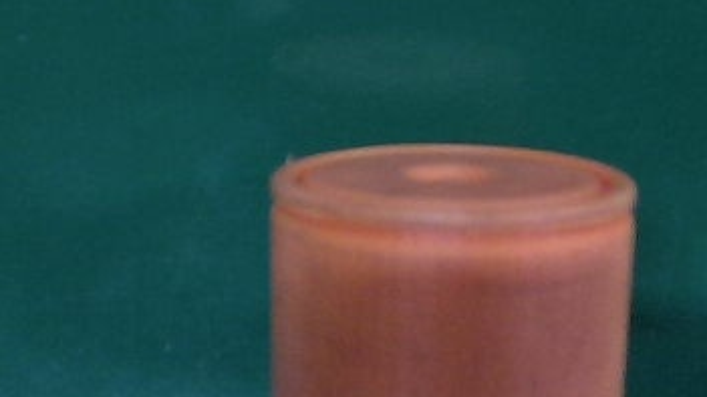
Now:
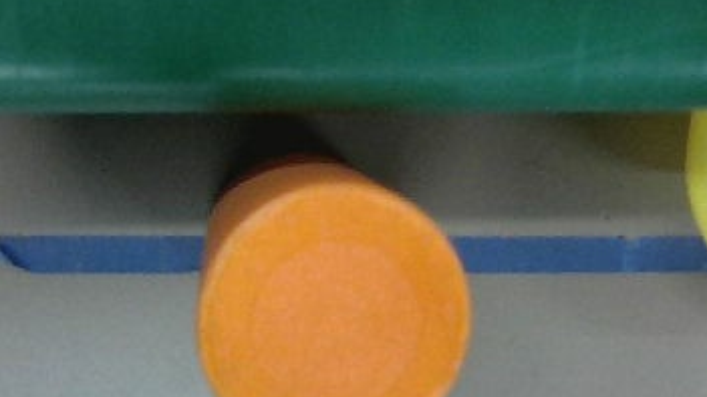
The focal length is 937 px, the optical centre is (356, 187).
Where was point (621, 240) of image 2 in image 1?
out of view
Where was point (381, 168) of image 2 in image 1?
out of view
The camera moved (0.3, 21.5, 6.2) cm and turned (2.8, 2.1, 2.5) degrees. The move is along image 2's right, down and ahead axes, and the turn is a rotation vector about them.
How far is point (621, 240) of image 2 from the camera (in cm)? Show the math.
In image 1: out of view, so can't triangulate
Depth ≈ 23.8 cm
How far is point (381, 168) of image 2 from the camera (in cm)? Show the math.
In image 1: out of view, so can't triangulate
Depth ≈ 22.7 cm
